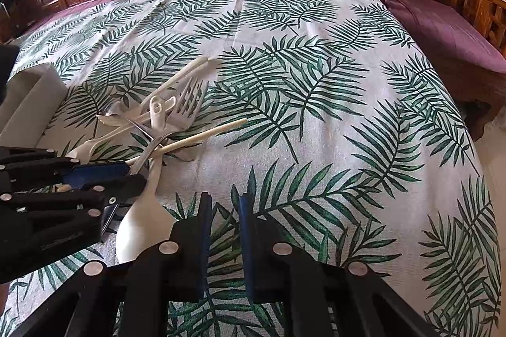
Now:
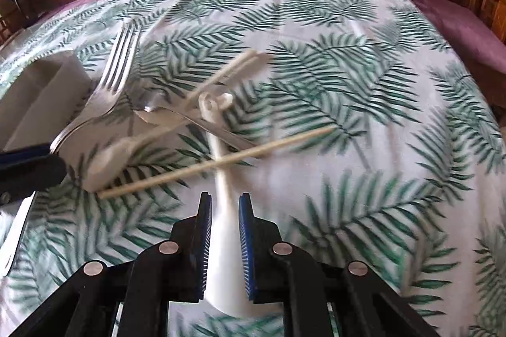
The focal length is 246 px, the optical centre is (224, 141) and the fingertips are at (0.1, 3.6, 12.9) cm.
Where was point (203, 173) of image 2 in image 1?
[147, 166]
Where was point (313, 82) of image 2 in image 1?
[255, 83]
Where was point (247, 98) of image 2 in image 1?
[193, 100]
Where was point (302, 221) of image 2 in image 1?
[227, 207]
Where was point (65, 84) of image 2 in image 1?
[44, 93]
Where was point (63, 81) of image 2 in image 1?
[42, 91]
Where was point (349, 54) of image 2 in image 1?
[296, 55]
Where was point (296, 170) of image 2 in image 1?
[225, 162]
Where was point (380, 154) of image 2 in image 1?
[311, 146]
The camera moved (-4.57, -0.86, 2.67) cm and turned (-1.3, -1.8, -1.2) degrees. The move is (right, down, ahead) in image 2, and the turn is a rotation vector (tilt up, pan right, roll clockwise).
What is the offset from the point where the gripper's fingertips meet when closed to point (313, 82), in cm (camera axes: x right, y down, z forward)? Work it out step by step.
Same point in image 1: (255, 83)
Lens distortion: too large to triangulate
Estimated depth ≈ 22.6 cm
Right of the camera ≈ 8.7 cm
Down from the camera ≈ -5.8 cm
Offset = (right, down, depth) − fingertips = (8.7, -5.8, 22.6) − (0.1, 3.6, 12.9) = (8.6, -9.4, 9.7) cm
Between the fingers? no
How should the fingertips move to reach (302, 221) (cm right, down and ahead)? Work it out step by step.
Same point in image 1: (227, 207)
Lens distortion: too large to triangulate
Estimated depth ≈ 14.9 cm
Right of the camera ≈ 5.1 cm
Down from the camera ≈ 5.3 cm
Offset = (right, down, depth) − fingertips = (5.1, 5.3, 14.9) − (0.1, 3.6, 12.9) = (5.0, 1.7, 2.0) cm
Between the fingers? no
